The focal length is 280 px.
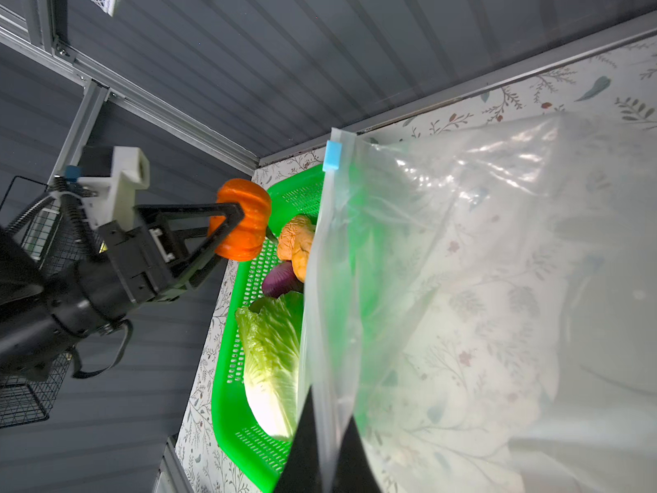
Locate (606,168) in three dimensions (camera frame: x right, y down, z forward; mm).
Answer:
(247, -65, 245)

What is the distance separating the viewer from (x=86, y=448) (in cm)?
61.3

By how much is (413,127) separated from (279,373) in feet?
1.238

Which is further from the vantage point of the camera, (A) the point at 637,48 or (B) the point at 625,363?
(A) the point at 637,48

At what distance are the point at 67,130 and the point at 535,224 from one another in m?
0.823

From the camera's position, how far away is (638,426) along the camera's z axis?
199mm

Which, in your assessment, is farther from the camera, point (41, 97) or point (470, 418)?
point (41, 97)

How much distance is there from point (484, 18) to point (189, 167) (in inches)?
27.19

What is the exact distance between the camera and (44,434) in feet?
1.859

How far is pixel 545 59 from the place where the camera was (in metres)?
0.313

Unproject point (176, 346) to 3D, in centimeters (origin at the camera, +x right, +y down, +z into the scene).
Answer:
(-39.4, 24.2, 72.3)

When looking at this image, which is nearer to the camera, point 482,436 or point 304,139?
point 482,436

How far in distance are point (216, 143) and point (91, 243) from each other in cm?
58.7

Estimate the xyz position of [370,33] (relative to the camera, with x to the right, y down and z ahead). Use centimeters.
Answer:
(5.6, -26.5, 36.2)

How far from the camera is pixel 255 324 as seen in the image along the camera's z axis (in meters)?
0.373

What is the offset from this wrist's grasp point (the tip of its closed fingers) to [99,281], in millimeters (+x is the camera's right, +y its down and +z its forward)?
(-182, -22, 126)

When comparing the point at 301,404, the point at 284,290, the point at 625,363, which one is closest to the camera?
the point at 301,404

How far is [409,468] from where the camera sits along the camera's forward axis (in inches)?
11.54

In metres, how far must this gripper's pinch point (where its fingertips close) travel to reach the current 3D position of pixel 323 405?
0.018

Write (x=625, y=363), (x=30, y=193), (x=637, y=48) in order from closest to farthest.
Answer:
1. (x=625, y=363)
2. (x=637, y=48)
3. (x=30, y=193)

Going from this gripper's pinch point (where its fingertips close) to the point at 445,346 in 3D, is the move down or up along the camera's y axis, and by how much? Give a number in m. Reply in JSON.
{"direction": "down", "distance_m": 0.053}

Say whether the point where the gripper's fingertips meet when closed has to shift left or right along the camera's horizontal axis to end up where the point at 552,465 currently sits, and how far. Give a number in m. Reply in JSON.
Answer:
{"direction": "right", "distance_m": 0.179}

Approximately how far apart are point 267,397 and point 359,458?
12.98 inches

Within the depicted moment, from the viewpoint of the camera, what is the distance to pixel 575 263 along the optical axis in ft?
0.800

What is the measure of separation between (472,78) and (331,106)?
24.0 cm

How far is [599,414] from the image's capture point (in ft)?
0.697

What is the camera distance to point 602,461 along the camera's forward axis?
206 mm
